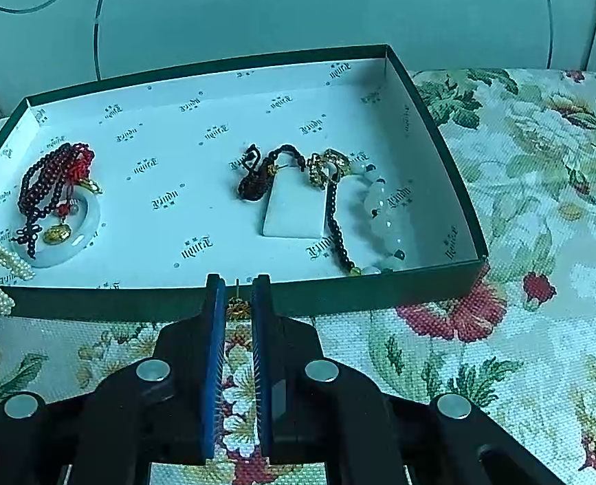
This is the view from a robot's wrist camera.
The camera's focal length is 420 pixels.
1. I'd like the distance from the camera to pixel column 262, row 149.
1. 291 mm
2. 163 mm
1.
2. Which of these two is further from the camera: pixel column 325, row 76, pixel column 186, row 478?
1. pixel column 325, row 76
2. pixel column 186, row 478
1.
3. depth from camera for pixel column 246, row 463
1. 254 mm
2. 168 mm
2.
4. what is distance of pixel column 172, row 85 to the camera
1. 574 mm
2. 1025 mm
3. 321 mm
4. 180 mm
3.
